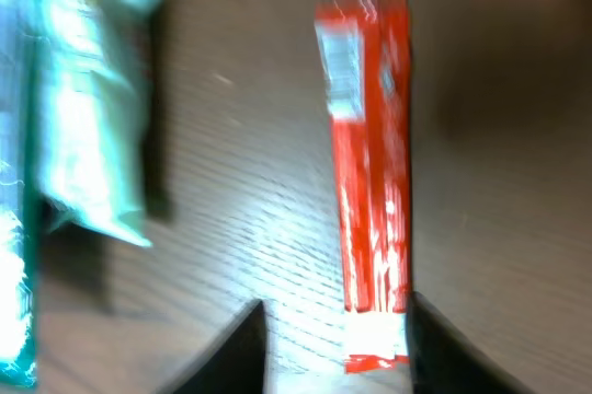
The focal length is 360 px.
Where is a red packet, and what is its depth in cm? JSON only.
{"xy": [361, 26], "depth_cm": 13.0}
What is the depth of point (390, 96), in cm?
13.5
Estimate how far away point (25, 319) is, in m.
0.155
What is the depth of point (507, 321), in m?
0.155
